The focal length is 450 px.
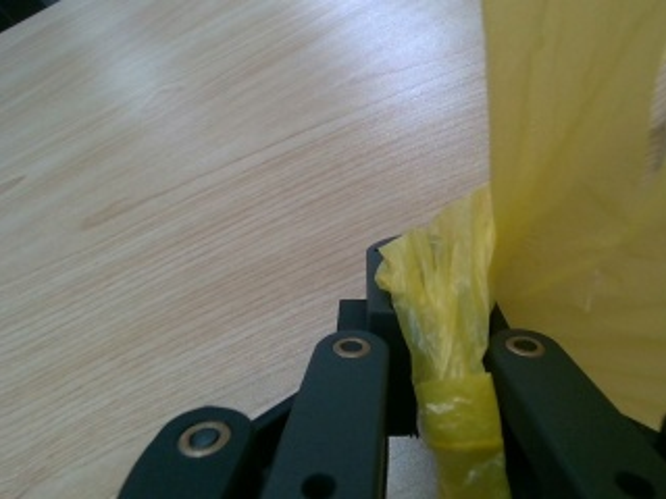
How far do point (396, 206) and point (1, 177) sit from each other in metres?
0.20

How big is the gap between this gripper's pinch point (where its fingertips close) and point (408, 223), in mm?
18

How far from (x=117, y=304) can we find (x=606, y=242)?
14.1 cm

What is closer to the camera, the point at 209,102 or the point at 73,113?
the point at 209,102

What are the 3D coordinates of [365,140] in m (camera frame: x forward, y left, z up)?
(0.148, -0.011, 0.036)

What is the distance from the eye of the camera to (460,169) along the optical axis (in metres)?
0.13

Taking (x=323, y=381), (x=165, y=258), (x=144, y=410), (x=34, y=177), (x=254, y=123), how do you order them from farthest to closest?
(x=34, y=177) → (x=254, y=123) → (x=165, y=258) → (x=144, y=410) → (x=323, y=381)

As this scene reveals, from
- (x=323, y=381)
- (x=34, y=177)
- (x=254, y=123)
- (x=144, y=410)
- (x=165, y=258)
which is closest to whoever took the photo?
(x=323, y=381)

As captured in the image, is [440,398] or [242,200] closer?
[440,398]

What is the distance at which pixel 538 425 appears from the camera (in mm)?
56

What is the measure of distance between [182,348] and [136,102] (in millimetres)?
138

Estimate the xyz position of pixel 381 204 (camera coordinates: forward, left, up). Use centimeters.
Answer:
(13.1, -1.5, 1.3)

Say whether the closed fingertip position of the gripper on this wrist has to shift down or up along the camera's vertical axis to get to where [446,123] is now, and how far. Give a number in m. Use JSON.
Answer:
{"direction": "up", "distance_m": 0.046}

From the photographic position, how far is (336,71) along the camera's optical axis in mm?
174

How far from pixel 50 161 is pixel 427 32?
0.18m

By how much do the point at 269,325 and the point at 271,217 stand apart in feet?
0.12

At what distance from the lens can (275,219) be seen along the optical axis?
14.4 cm

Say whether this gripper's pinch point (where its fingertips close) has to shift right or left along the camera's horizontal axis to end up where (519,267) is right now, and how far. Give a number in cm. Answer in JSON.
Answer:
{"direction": "right", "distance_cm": 2.2}

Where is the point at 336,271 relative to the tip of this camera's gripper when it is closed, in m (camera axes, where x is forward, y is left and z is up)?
(0.014, 0.019, 0.000)

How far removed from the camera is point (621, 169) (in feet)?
0.33

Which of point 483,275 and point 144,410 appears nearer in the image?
point 483,275

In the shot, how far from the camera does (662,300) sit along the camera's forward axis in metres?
0.08

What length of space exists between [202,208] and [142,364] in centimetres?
5.5

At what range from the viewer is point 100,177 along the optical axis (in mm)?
193

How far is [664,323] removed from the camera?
77 mm

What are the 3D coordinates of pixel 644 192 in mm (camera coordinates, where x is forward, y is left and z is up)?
(93, -68, 13)

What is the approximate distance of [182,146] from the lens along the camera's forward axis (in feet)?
0.60
